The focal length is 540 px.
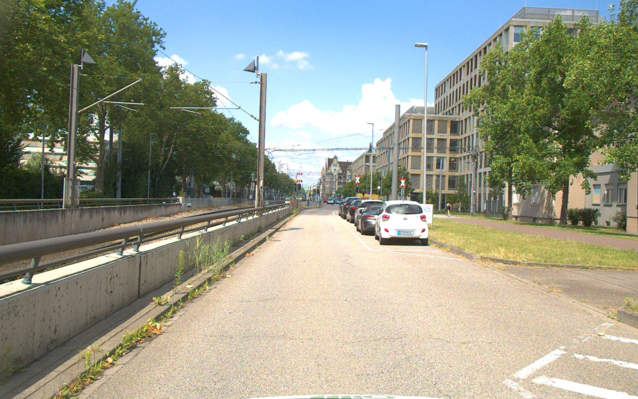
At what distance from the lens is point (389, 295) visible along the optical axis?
28.9ft

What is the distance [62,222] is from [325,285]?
1723cm

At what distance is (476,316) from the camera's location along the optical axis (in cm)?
725

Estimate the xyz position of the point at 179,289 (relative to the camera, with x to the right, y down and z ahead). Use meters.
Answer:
(-2.21, 1.36, 8.23)

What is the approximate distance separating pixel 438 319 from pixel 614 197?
43413 mm

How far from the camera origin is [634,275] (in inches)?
469

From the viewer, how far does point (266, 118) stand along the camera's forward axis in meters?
24.2

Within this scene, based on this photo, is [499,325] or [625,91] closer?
[499,325]

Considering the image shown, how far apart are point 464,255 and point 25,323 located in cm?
1243

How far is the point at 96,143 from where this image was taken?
168 feet

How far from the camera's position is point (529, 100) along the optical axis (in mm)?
36234

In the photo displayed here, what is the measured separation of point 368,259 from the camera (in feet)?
46.4

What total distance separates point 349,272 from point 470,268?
10.1ft

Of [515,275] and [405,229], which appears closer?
[515,275]

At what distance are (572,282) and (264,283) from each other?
6013 mm

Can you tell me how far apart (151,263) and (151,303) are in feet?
3.02

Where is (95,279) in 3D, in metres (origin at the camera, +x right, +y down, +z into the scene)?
(-2.49, 0.86, 5.84)

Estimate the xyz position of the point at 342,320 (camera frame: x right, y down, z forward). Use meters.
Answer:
(0.24, 1.53, 6.91)

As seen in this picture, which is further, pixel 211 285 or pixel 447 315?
pixel 211 285

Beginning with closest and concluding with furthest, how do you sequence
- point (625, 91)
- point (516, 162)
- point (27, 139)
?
point (625, 91)
point (516, 162)
point (27, 139)

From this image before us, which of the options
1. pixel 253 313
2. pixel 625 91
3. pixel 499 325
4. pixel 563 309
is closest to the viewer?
pixel 499 325

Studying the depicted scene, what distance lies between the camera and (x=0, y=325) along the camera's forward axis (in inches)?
157

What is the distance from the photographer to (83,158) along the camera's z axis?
48893mm
